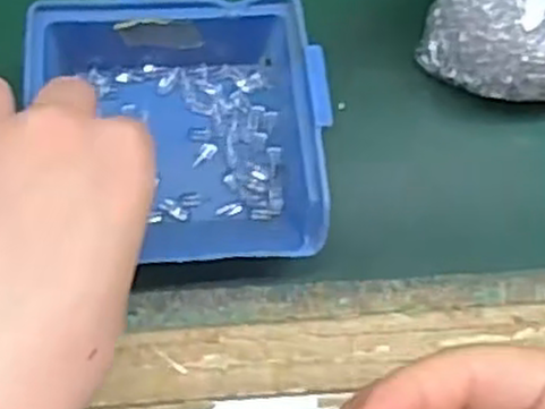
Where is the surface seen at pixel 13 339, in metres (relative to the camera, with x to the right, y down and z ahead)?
(-0.060, 0.031, 0.200)

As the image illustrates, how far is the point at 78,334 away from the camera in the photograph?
0.21m

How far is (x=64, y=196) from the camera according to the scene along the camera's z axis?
22.1 centimetres

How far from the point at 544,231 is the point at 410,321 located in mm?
68

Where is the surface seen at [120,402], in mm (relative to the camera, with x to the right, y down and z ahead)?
(-54, 69, 310)

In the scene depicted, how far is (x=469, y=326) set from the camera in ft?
1.09

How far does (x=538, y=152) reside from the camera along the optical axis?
0.37 meters

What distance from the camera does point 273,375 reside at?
0.32 m

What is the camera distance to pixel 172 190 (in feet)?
1.09

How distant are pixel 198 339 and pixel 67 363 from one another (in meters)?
0.11

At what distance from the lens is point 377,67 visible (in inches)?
14.40

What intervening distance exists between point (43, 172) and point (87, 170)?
1.2 centimetres

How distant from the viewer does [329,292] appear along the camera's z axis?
1.078ft

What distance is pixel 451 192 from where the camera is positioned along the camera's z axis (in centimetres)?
35.8

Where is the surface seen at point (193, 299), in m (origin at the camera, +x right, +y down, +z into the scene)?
(-0.030, 0.034, 0.321)

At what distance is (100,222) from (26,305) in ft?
0.10

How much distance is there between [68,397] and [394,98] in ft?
0.68

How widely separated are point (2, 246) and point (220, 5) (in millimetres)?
141
